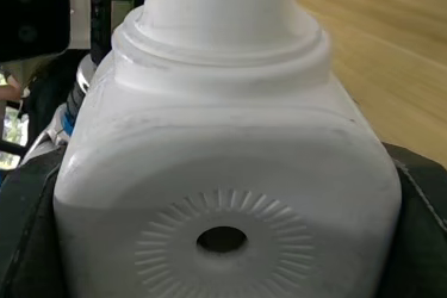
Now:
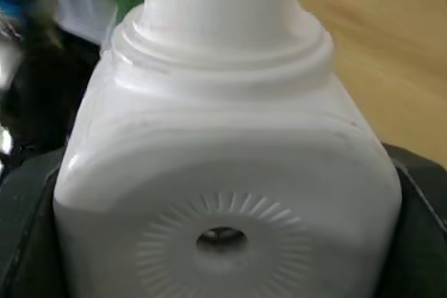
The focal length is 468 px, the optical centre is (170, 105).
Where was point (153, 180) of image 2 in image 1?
moved
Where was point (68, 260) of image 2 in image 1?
on the gripper
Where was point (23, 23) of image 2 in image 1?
moved
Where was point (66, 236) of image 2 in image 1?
on the gripper
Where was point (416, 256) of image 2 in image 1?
on the gripper
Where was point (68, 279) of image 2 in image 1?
on the gripper
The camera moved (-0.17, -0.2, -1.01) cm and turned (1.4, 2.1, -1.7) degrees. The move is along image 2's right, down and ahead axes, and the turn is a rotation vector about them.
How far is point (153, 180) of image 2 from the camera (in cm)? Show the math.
Match in image 1: it moved, so can't triangulate
Estimated depth ≈ 6.7 cm
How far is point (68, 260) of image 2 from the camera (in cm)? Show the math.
Match in image 1: it moves with the camera, so can't triangulate
Estimated depth ≈ 7.7 cm
